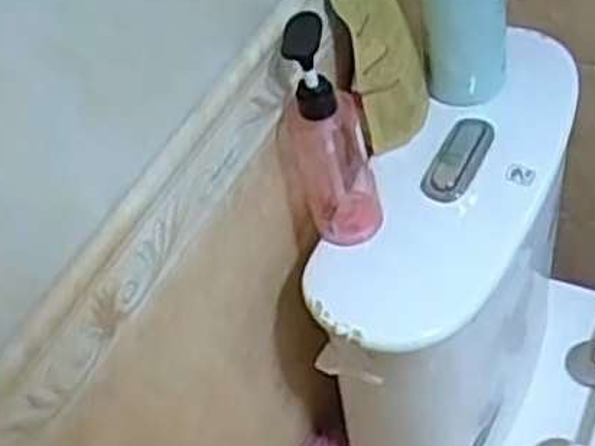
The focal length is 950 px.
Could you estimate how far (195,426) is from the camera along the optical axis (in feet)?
2.60

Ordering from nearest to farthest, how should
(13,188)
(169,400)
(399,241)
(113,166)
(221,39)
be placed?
1. (13,188)
2. (113,166)
3. (221,39)
4. (169,400)
5. (399,241)

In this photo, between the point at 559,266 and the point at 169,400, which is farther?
the point at 559,266

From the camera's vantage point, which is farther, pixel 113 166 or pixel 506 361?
pixel 506 361

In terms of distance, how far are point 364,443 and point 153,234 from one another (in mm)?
470

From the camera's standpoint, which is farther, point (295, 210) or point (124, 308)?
point (295, 210)

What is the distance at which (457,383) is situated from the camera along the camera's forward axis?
101.2cm

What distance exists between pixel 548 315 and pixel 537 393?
9.9 centimetres

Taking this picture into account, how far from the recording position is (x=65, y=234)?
558mm

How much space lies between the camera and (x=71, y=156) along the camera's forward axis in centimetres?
54.3

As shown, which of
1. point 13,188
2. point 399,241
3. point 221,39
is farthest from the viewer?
point 399,241

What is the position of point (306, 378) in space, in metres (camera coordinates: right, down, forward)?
(0.010, 0.154, 0.955)

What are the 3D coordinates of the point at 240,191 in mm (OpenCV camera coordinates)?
(-43, -24, 718)

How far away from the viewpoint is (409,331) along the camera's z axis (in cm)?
94.6

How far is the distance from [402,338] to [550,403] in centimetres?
24.2

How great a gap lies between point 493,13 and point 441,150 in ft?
0.45

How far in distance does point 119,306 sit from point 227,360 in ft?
0.68

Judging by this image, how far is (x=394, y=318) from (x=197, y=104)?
0.38 m

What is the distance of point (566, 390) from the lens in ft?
3.56

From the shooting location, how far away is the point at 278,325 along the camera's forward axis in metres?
0.90

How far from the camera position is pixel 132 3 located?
1.778 feet

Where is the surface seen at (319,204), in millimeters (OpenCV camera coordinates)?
(19, -16, 810)

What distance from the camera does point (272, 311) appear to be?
0.87 m
